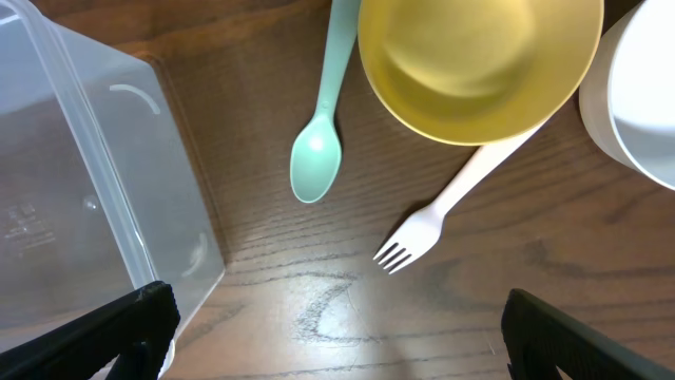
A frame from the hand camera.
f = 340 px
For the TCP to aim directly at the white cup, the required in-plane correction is 18.0 cm right and 3.8 cm up.
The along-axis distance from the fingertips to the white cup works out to 14.5 cm.
